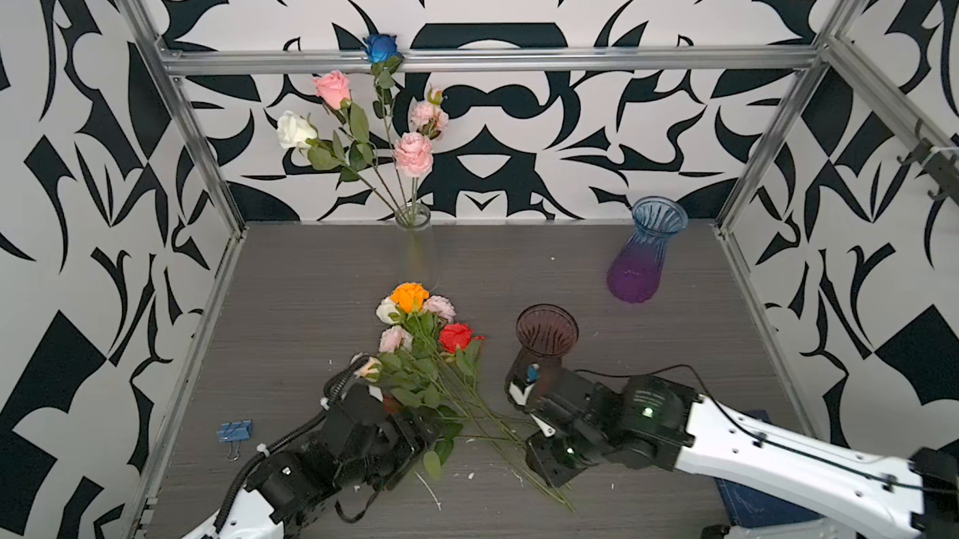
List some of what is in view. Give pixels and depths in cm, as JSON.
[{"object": "maroon glass vase", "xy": [545, 332], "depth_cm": 83.8}, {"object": "red rose", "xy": [455, 337], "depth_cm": 97.8}, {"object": "blue rose flower", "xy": [383, 50], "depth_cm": 88.4}, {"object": "large pink peony flower", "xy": [413, 151], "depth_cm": 88.1}, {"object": "white rose flower", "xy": [294, 130], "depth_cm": 76.6}, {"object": "clear glass vase", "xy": [412, 215], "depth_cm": 99.9}]
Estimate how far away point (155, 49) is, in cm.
92.8
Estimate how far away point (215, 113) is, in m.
1.054
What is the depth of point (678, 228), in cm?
95.1
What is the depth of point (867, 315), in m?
0.873
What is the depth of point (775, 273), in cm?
111.9
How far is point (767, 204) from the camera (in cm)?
114.6
